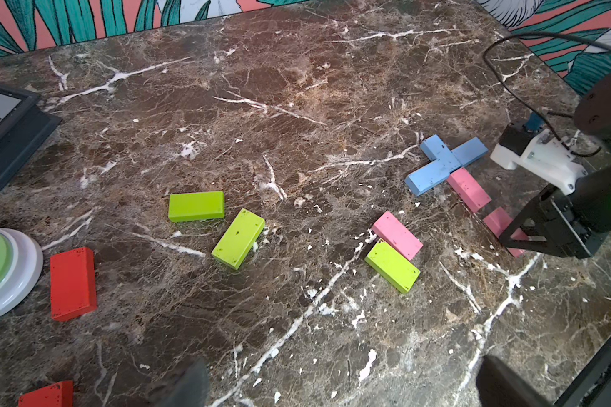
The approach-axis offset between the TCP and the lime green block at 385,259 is 0.21 m.
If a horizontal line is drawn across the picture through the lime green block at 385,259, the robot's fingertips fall below it.
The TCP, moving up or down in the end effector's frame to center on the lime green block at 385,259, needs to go 0.11 m down.
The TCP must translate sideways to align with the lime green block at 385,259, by 0.05 m right.
